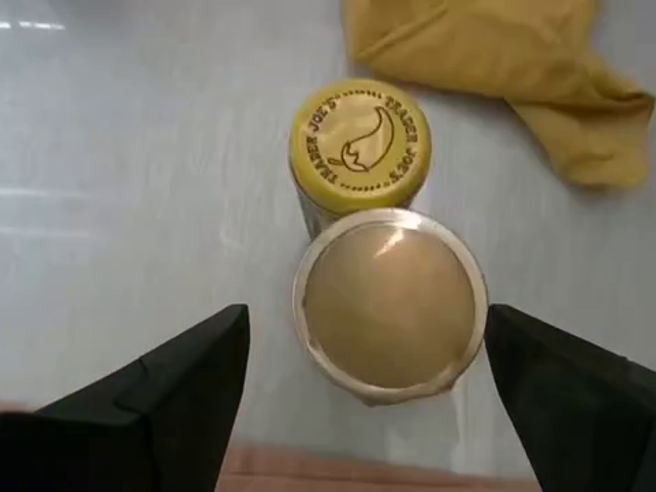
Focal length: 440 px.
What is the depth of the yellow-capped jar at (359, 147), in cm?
14.7
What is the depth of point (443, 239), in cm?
13.3
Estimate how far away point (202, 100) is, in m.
0.28
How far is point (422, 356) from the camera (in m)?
0.12
